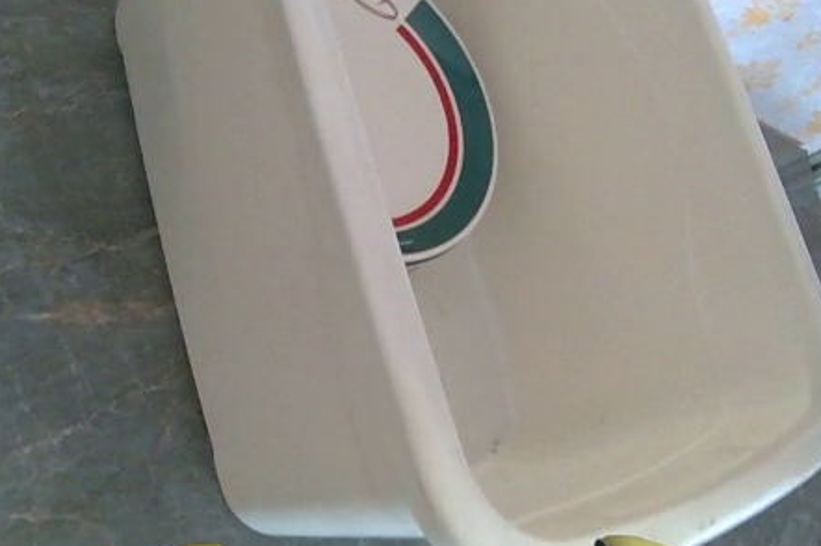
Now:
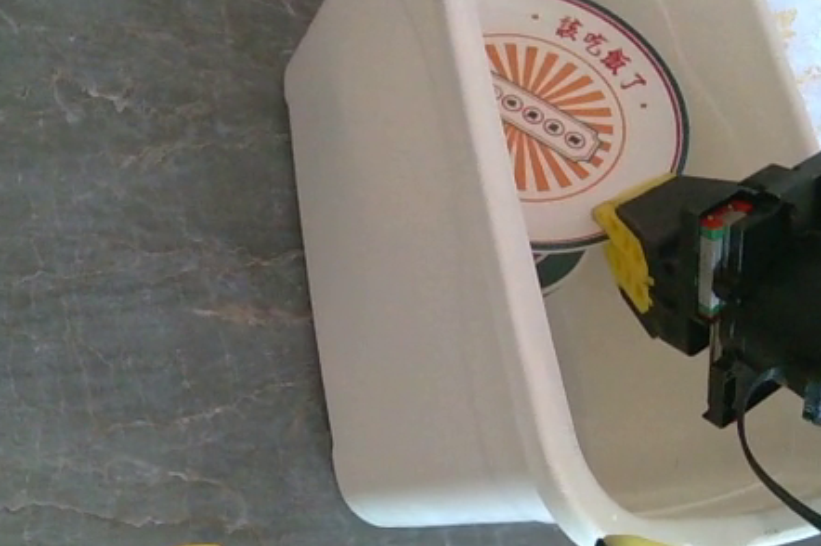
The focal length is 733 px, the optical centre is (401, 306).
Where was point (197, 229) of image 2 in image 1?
[19, 216]
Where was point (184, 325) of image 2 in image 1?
[14, 336]
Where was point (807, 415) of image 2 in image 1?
moved
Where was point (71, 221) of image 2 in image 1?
out of view
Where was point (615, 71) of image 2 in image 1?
moved
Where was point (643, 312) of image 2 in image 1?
moved
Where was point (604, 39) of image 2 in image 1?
moved
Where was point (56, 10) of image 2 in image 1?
out of view
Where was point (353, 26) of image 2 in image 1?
out of view
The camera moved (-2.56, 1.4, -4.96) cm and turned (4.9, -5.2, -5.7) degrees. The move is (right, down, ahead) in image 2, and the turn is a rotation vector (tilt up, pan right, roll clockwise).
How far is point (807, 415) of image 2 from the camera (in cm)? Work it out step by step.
Same point in image 1: it moved, so can't triangulate
Depth ≈ 25.5 cm
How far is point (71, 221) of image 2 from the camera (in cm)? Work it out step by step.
Same point in image 1: out of view, so can't triangulate
Depth ≈ 33.8 cm
